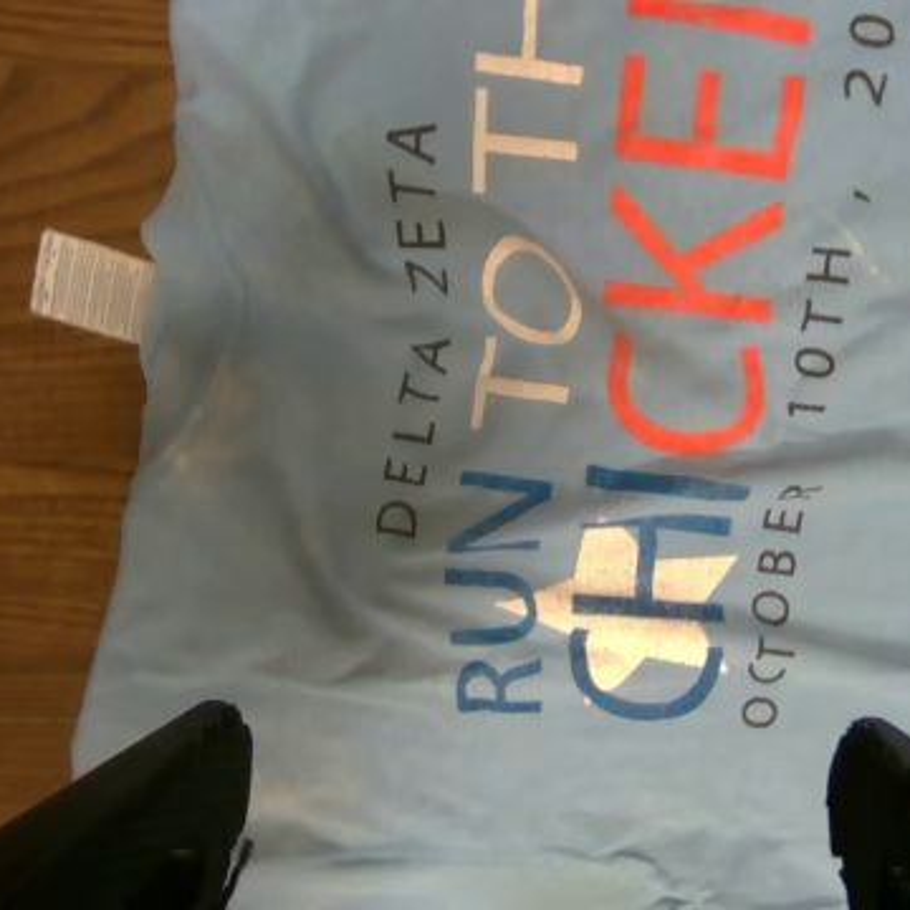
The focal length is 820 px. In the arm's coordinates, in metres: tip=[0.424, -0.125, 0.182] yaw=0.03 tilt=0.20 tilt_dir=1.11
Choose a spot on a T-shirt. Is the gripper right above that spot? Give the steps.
T-shirt: pixel (749, 342)
Going straight down, the gripper lands at: (491, 403)
Error right in the image ≈ 0.088 m
Error up in the image ≈ 0.020 m
Image right, in the arm's axes = (cos(yaw), sin(yaw)) = (cos(0.03), sin(0.03)) = (1.000, 0.030)
Image up, in the arm's axes = (-sin(yaw), cos(yaw)) = (-0.030, 1.000)
Move = error right × image right + error up × image up = 0.088 × (1.000, 0.030) + 0.020 × (-0.030, 1.000) = (0.087, 0.023) m
Goal = tip + move = (0.424, -0.125) + (0.087, 0.023) = (0.511, -0.102) m
Length of the move = √(0.087² + 0.023²) = 0.090 m
Lined up (within 0.02 m)? 0.090 ≥ 0.02, so no
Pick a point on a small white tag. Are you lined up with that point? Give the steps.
Small white tag: pixel (92, 286)
Going straight down, the gripper lands at: (491, 403)
Error right in the image ≈ -0.124 m
Error up in the image ≈ 0.038 m
Image right, in the arm's axes = (cos(yaw), sin(yaw)) = (cos(0.03), sin(0.03)) = (1.000, 0.030)
Image up, in the arm's axes = (-sin(yaw), cos(yaw)) = (-0.030, 1.000)
Move = error right × image right + error up × image up = -0.124 × (1.000, 0.030) + 0.038 × (-0.030, 1.000) = (-0.125, 0.034) m
Goal = tip + move = (0.424, -0.125) + (-0.125, 0.034) = (0.299, -0.091) m
Length of the move = √((-0.125)² + 0.034²) = 0.130 m
Lined up (within 0.02 m)? 0.130 ≥ 0.02, so no
